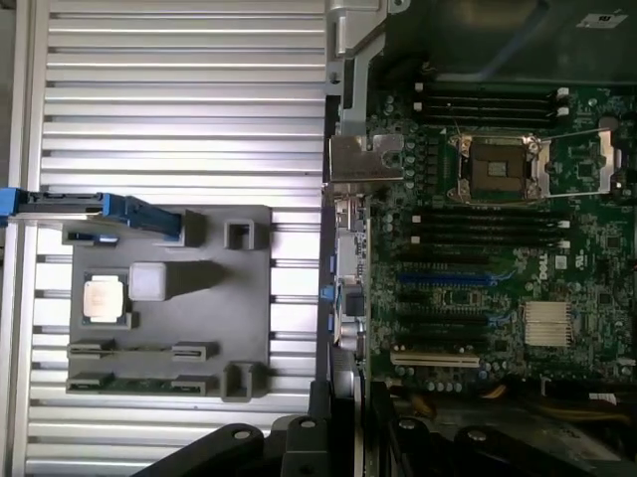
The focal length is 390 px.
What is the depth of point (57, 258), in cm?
43.8
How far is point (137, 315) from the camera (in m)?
0.42
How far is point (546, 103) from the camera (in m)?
0.40
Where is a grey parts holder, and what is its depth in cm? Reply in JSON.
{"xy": [200, 330], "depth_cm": 42.2}
